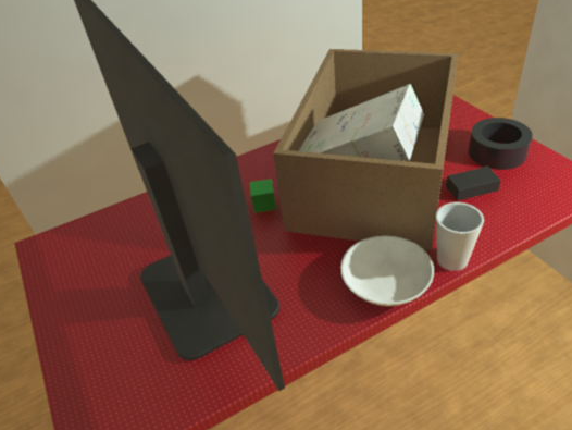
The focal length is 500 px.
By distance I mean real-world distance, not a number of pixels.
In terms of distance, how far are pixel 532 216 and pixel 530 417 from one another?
2.258ft

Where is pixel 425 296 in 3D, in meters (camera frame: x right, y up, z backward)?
(0.217, -0.127, -0.773)

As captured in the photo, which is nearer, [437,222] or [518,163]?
[437,222]

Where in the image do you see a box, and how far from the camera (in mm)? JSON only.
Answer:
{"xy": [371, 129], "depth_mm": 788}

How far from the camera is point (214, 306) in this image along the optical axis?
0.79m

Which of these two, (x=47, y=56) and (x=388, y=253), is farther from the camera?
(x=47, y=56)

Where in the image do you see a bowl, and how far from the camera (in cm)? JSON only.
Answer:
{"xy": [387, 270], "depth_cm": 81.4}

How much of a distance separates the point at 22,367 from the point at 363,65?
4.431 feet

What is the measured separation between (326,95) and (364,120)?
0.23 m

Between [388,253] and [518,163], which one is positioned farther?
[518,163]

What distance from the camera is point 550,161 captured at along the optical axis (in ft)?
3.22

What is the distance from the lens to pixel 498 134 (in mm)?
1034

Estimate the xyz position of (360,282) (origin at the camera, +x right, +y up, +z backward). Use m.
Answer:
(0.119, -0.108, -0.799)

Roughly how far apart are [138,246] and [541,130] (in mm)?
1187

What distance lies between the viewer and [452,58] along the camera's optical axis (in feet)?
3.21

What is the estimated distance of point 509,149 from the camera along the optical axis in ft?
3.11

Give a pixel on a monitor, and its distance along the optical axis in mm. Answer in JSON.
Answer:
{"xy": [187, 207], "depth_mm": 614}

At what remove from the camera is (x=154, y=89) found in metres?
0.49

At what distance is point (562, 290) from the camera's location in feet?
5.13

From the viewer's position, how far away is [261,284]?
0.46 meters
